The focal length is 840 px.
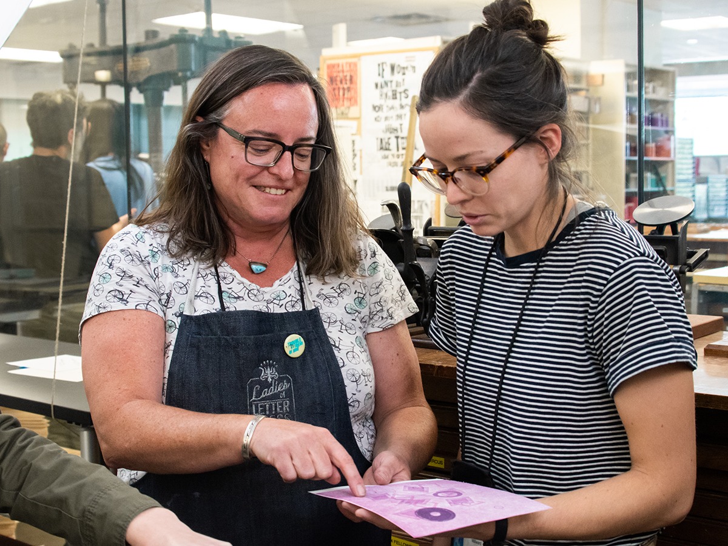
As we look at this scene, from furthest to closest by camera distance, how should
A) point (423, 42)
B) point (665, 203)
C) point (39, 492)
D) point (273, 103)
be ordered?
point (423, 42), point (665, 203), point (273, 103), point (39, 492)

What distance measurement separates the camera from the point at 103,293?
4.96 ft

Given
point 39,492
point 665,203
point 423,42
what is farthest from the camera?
point 423,42

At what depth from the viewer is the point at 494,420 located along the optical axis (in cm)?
143

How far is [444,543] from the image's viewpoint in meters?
1.57

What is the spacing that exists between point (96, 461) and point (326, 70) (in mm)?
4517

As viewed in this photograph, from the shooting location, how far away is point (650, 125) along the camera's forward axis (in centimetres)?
584

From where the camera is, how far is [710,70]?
5664 mm

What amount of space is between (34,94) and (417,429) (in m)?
3.96

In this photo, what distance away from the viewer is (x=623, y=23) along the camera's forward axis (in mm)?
6068

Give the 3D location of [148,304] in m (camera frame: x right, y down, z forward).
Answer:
(-0.39, 0.06, 1.53)

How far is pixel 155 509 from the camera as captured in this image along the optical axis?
127 cm

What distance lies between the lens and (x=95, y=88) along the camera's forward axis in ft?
19.7

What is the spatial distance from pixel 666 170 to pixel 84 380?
16.7ft

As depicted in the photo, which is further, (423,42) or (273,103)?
(423,42)

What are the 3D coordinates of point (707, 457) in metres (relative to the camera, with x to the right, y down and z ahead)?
(0.88, 0.47, 2.13)

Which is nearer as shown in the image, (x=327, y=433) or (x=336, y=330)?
(x=327, y=433)

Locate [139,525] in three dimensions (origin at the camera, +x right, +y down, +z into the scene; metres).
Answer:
(-0.33, 0.37, 1.24)

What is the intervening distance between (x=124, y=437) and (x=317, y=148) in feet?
2.17

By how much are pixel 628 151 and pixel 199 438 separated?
524 cm

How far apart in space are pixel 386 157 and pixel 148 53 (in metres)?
1.96

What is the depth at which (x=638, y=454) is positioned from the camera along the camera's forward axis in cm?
124

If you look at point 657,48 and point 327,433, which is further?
point 657,48
